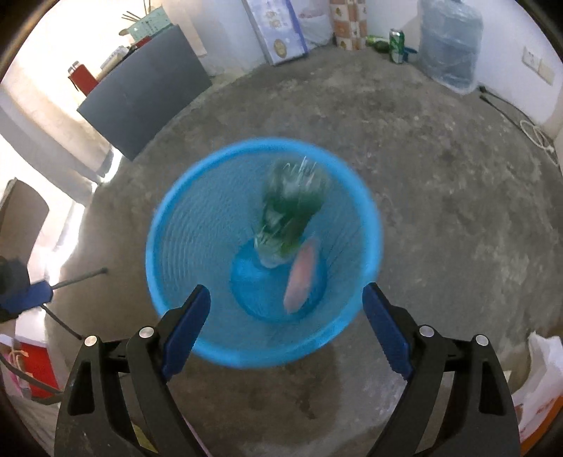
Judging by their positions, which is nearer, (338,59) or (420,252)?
(420,252)

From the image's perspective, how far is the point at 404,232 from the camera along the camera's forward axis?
0.402m

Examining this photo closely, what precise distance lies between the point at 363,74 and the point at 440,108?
327 millimetres

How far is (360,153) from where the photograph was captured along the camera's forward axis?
50.0 cm

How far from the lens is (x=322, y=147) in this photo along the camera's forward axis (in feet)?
1.761

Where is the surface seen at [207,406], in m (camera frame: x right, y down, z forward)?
(-0.182, 0.399, 0.356)

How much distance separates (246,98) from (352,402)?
99.1 centimetres

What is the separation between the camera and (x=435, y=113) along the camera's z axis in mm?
502

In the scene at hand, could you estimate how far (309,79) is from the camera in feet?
2.286

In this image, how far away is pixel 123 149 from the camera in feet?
2.339

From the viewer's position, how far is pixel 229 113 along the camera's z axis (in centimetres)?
71.4

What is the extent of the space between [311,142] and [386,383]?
23.38 inches

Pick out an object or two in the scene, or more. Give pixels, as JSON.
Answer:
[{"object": "pink packet", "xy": [303, 278]}, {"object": "green can", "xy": [397, 46]}, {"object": "blue bin", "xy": [165, 267]}, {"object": "green-labelled bottle", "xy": [292, 214]}]

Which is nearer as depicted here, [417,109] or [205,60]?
[417,109]

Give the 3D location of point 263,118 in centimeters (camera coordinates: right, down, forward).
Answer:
(-8.0, -37.4, 64.7)

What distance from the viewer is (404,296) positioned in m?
0.357

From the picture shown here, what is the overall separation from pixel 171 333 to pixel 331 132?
59.9cm

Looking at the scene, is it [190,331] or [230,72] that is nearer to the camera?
[190,331]
